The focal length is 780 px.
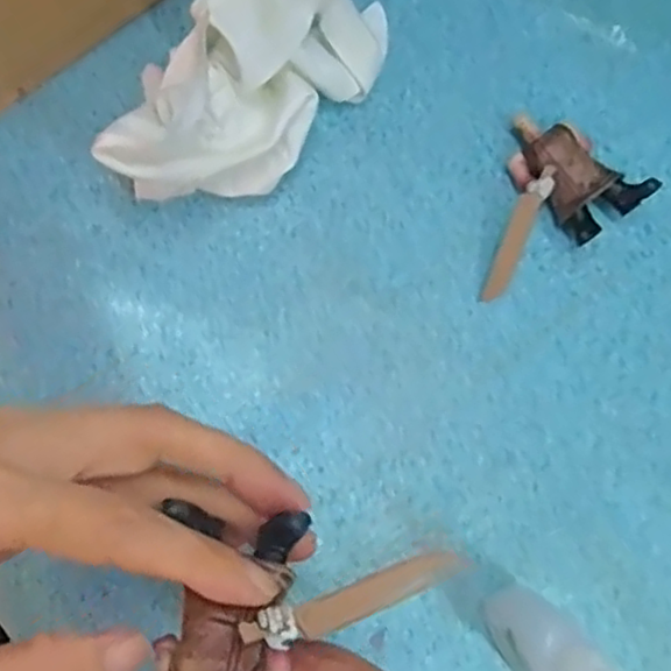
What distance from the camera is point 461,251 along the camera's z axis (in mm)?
332

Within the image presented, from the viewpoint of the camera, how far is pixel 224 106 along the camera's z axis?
298 millimetres

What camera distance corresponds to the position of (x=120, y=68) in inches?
13.05

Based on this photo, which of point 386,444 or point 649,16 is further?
point 649,16

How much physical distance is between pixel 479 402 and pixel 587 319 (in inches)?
2.24

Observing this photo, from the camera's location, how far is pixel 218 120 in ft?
0.978

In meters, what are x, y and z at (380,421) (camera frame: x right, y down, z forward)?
(0.016, 0.033, 0.318)

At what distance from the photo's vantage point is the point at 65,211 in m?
0.319

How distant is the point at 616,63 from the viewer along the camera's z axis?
35.2 cm

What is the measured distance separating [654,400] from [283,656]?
0.653 ft

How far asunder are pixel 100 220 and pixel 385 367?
0.133 metres

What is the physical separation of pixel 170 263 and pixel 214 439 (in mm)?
131

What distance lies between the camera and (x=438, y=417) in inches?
12.62

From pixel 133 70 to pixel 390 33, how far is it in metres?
0.115

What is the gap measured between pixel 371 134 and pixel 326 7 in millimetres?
56

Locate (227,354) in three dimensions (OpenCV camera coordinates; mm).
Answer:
(-45, 7, 314)

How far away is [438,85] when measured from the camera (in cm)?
34.8

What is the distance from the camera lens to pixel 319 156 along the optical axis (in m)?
0.337

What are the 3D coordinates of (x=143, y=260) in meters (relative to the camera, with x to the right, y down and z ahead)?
(-0.082, -0.032, 0.320)
